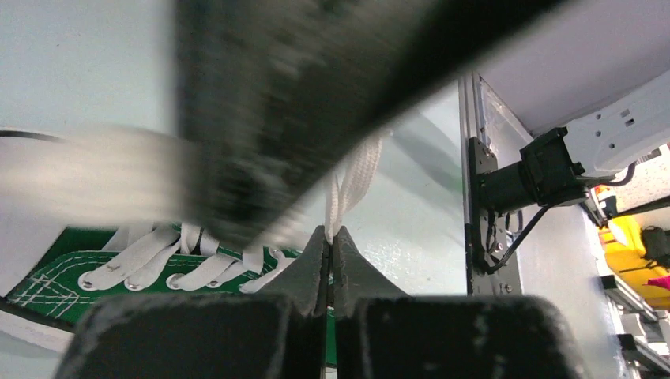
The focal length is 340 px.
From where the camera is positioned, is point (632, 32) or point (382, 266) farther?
point (632, 32)

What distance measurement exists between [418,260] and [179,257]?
0.856ft

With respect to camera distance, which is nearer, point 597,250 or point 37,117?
point 37,117

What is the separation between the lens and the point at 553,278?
573mm

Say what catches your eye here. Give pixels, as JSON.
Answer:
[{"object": "white lace", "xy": [351, 181]}]

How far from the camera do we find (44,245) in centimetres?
14.5

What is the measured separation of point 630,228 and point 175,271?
14.237ft

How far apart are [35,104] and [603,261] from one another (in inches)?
40.74

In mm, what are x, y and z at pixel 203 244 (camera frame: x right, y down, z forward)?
(-65, 26, 163)

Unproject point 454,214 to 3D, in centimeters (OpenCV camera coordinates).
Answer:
(15.2, 3.1, 44.2)

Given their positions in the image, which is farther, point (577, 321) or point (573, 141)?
point (577, 321)

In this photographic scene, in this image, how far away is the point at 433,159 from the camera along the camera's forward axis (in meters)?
0.455

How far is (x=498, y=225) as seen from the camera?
477mm

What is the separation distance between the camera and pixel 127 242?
15.5 cm

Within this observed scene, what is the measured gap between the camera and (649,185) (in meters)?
3.272

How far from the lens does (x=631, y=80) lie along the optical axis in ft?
2.124

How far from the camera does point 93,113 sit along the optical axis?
208mm

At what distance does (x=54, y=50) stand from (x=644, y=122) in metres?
0.476
